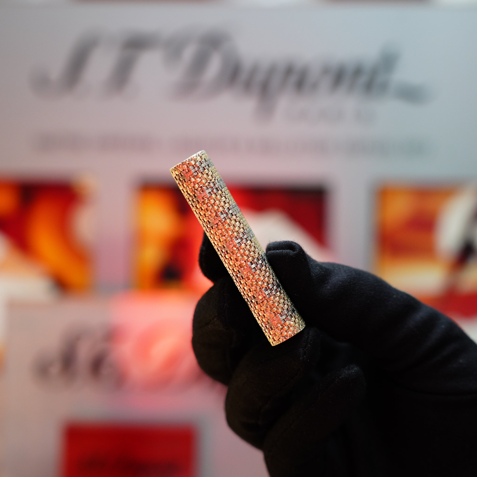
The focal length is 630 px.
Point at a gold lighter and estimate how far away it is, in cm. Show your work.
Location: (238, 246)
Edges: (188, 159), (289, 337)
Span in the image = √((289 − 188)² + (337 − 159)²) = 205 px
Real span ≈ 6.9 cm
Distance from the camera = focal length × real span ÷ span in the image = 630 × 6.9 ÷ 205 = 21.2 cm
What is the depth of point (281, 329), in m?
0.213
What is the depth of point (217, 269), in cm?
22.9
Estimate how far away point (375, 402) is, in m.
0.252
